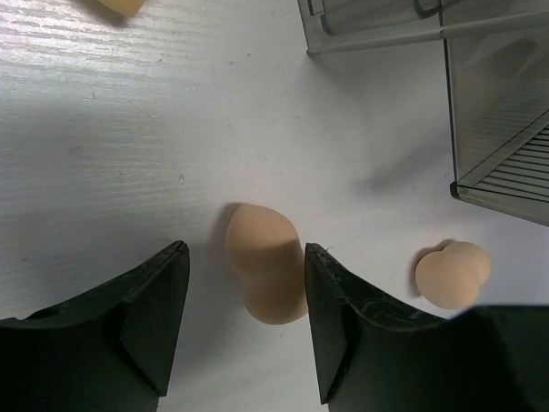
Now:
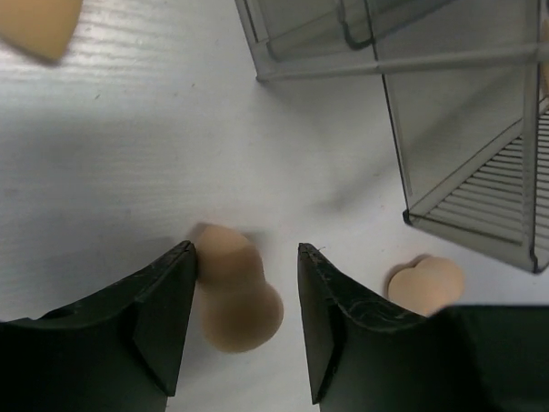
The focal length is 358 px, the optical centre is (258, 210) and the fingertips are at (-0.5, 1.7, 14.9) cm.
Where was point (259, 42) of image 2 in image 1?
[314, 15]
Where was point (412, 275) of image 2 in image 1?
[440, 257]
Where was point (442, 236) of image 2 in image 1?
[488, 207]
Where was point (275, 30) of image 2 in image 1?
[332, 2]
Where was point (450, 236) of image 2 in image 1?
[498, 207]
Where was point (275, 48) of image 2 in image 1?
[330, 21]
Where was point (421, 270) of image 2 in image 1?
[449, 253]
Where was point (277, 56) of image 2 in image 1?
[331, 29]
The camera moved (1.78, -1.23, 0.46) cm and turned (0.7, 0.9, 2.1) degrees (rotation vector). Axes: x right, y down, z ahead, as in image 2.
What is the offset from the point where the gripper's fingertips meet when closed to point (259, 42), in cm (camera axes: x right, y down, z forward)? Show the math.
Same point in image 1: (314, 15)
Lens distortion: small
Without the rotation = (314, 15) rotated by (-0.7, -0.9, -2.1) degrees = (301, 19)
Disparity in x = 301 − 259 = 42 px
Pixels from centre = 301 − 258 = 43 px
Depth = (focal length × move right − pixels from centre × move ahead) / disparity = (358 × 1.78 − 43 × 0.46) / 42 = (637.24 − 19.78) / 42 = 617.46 / 42 = 14.7 cm
Right of the camera = (x − centre x) × depth / focal length = (259 − 258) × 14.7 / 358 = 0.0 cm
Down from the camera = (y − centre y) × depth / focal length = (42 − 210) × 14.7 / 358 = -6.9 cm
Offset = (right, down, depth) − fingertips = (0.0, -6.9, 14.7) − (-0.5, 1.7, 14.9) = (0.5, -8.6, -0.2) cm
If I closed now, would that point be between the fingertips? no
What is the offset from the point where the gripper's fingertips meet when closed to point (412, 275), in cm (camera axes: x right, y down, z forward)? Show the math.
Same point in image 1: (440, 257)
Lens distortion: small
Without the rotation = (440, 257) rotated by (-0.7, -0.9, -2.1) degrees = (435, 255)
Disparity in x = 435 − 412 = 23 px
Pixels from centre = 435 − 258 = 177 px
Depth = (focal length × move right − pixels from centre × move ahead) / disparity = (358 × 1.78 − 177 × 0.46) / 23 = (637.24 − 81.42) / 23 = 555.82 / 23 = 24.2 cm
Right of the camera = (x − centre x) × depth / focal length = (412 − 258) × 24.2 / 358 = 10.4 cm
Down from the camera = (y − centre y) × depth / focal length = (275 − 210) × 24.2 / 358 = 4.4 cm
Offset = (right, down, depth) − fingertips = (10.4, 4.4, 24.2) − (-0.5, 1.7, 14.9) = (10.9, 2.7, 9.3) cm
If I closed now, would that point be between the fingertips? no
